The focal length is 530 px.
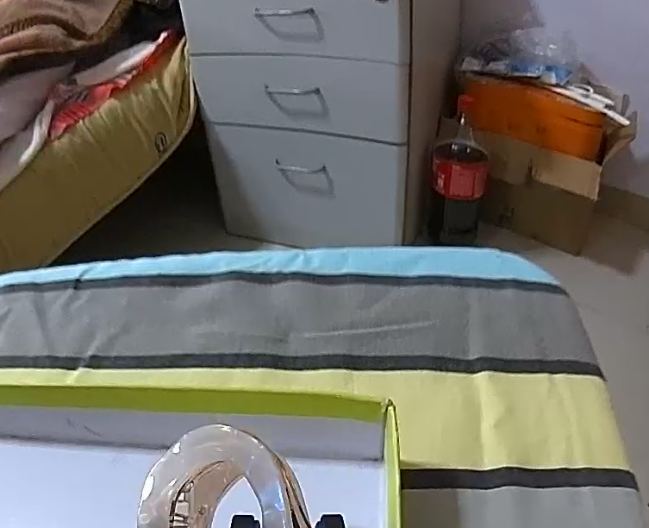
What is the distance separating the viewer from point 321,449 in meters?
0.174

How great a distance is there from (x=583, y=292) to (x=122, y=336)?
968 mm

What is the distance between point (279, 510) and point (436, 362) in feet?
0.388

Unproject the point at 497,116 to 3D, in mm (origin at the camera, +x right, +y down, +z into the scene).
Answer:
(331, -299, 968)

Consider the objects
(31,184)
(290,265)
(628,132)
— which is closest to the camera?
(290,265)

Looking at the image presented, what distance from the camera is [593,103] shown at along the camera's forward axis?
918mm

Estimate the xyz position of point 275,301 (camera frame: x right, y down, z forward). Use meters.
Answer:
(-0.022, 0.017, 0.241)

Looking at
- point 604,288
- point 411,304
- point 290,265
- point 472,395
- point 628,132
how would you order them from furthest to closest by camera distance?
point 604,288 > point 628,132 > point 290,265 > point 411,304 > point 472,395

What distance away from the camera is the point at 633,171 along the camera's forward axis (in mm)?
1110

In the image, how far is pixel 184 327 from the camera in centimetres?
23.2

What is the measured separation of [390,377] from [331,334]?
0.110 ft

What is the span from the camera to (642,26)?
0.912 meters

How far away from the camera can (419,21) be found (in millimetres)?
763

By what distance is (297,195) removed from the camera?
3.285 feet

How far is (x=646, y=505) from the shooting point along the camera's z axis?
63.2cm

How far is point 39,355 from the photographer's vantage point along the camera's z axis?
0.225 meters

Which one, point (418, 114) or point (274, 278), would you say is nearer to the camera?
point (274, 278)

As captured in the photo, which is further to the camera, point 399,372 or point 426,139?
point 426,139

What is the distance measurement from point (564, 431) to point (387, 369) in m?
0.076

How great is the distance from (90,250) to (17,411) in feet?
3.045

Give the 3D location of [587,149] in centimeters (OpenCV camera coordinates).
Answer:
(50.1, -24.6, 92.7)

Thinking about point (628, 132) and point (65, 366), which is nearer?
point (65, 366)

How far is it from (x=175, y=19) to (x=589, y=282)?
95.5 cm
